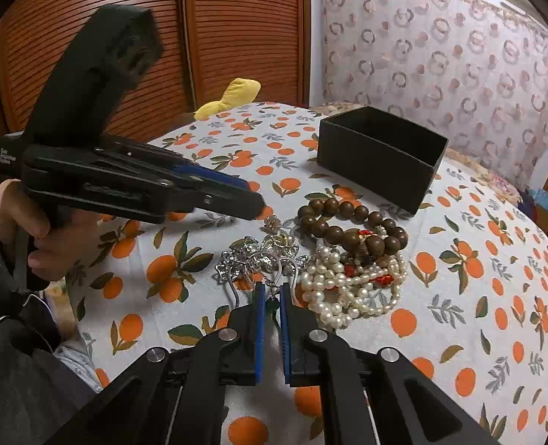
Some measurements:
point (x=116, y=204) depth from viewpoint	7.9 centimetres
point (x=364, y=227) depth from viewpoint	19.1 centimetres
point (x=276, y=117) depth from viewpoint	39.8 centimetres
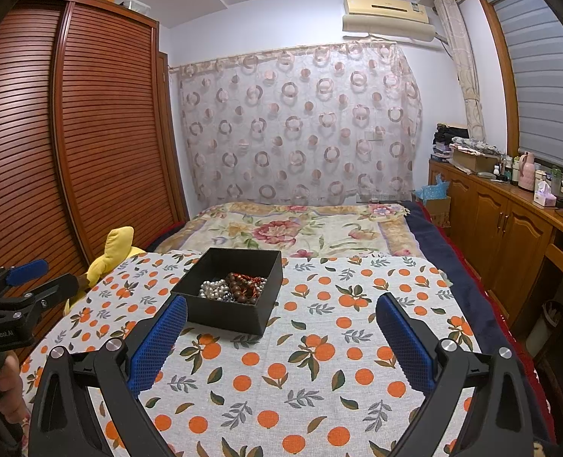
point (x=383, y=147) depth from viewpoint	188.5 centimetres
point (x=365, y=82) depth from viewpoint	168.3 centimetres
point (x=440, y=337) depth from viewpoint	22.4 centimetres
